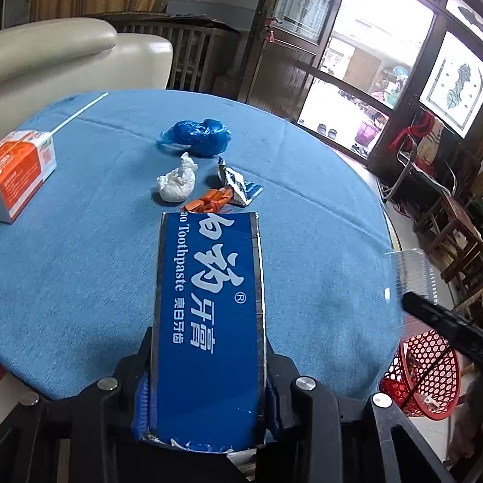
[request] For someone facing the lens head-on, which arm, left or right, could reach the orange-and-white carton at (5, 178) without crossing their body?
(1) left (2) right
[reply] (2) right
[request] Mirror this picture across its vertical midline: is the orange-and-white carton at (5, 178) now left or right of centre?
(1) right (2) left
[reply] (1) right
